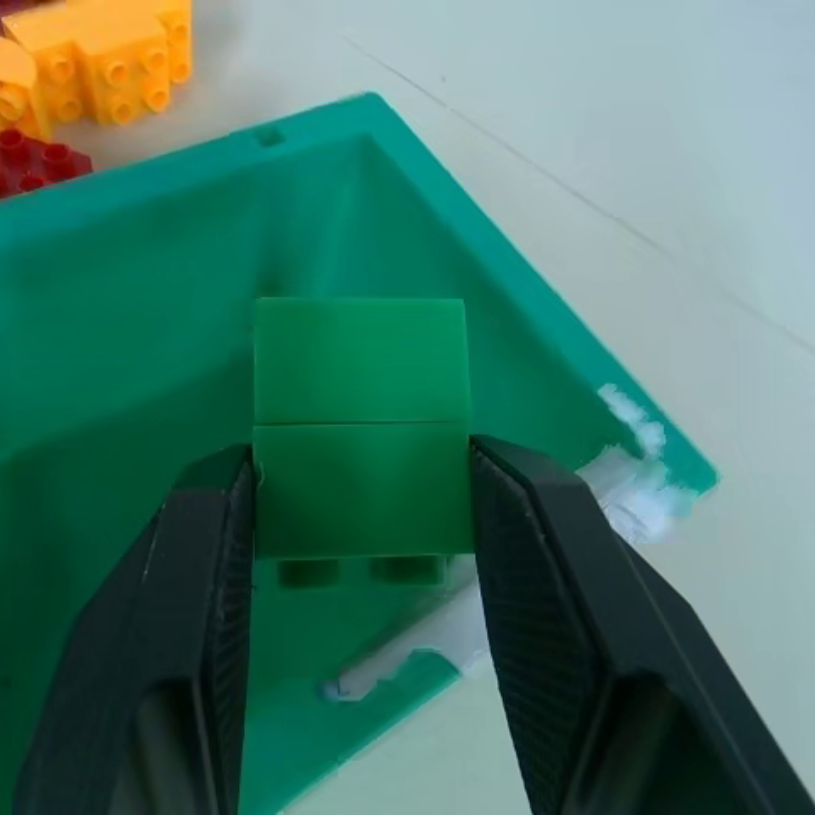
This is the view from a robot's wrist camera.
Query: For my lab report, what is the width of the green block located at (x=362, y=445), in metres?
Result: Roughly 0.031 metres
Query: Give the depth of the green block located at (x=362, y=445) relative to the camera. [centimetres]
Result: Roughly 9.4 centimetres
